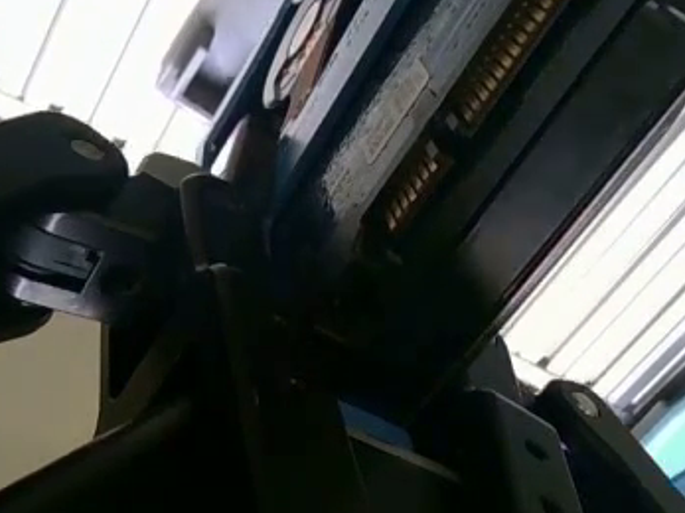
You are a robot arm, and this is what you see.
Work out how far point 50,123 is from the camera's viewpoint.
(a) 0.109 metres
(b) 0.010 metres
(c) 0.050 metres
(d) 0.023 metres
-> a
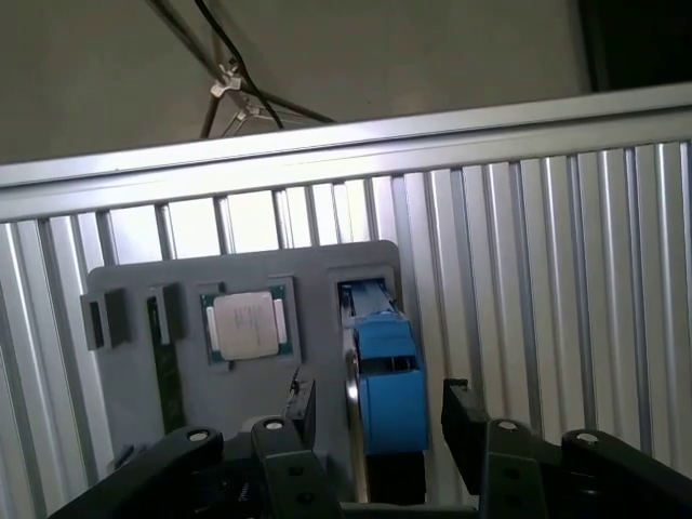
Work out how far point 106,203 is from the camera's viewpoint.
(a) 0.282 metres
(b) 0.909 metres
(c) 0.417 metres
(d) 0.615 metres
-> a
